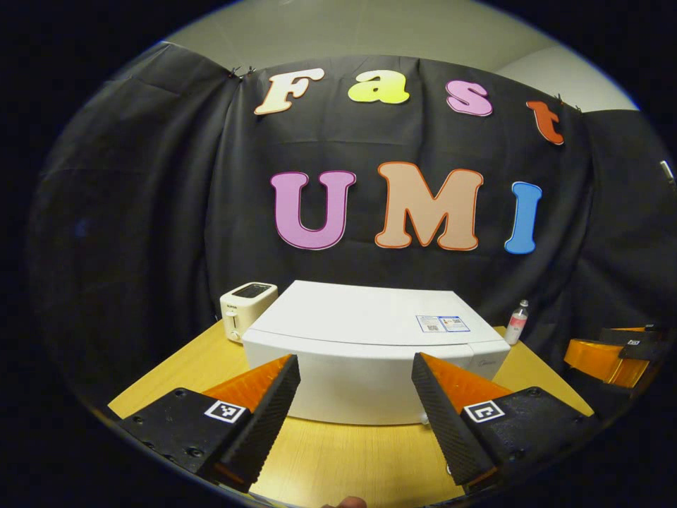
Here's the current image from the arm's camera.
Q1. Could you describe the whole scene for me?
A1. A large white box-shaped appliance sits on a light wooden table, with a cream toaster to its left and a small bottle to its right. Behind it hangs a black curtain with colorful letters spelling "Fast UMI". Two black and orange gripper fingers with square markers reach in from the bottom of the view.

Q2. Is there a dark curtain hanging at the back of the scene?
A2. Yes, a black one.

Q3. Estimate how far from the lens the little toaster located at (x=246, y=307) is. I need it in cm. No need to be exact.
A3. ~58 cm

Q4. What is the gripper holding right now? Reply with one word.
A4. Nothing

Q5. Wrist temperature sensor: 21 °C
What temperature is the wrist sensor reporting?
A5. 21 °C

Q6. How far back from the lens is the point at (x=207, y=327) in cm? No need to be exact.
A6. ~85 cm

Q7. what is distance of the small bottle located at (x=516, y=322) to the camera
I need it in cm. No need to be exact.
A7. ~51 cm

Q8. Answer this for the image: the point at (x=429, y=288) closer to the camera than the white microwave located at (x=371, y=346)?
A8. No

